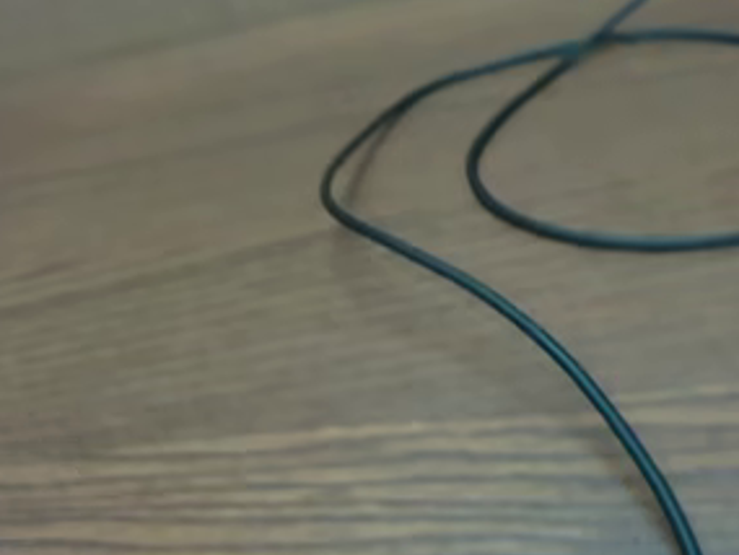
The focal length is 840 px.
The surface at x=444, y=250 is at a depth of 0.34 meters.
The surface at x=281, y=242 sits 0.38 meters from the camera.
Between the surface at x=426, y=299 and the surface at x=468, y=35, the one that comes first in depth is the surface at x=426, y=299.
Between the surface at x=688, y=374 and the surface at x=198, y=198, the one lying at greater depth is the surface at x=198, y=198.
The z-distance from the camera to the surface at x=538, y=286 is 0.31 meters.
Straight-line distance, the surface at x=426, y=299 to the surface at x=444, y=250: 0.03 meters.
